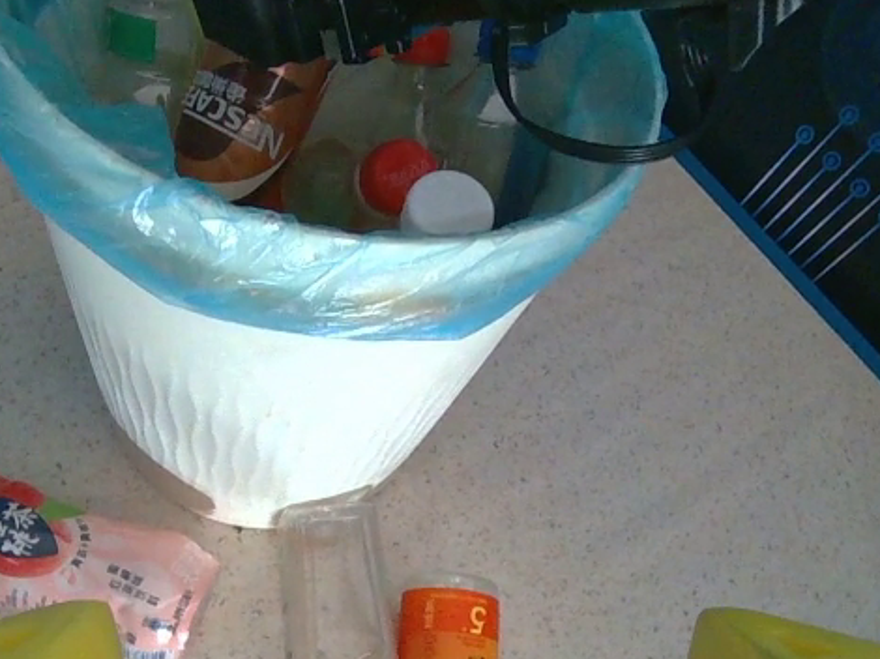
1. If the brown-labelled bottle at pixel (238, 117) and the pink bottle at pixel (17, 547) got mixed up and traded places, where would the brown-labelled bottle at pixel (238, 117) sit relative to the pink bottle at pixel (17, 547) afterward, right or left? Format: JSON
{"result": "left"}
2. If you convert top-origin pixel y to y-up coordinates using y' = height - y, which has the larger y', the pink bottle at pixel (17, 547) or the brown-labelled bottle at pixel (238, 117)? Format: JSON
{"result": "the brown-labelled bottle"}
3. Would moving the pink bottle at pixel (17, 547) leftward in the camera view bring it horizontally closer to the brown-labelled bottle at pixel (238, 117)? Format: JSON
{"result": "no"}
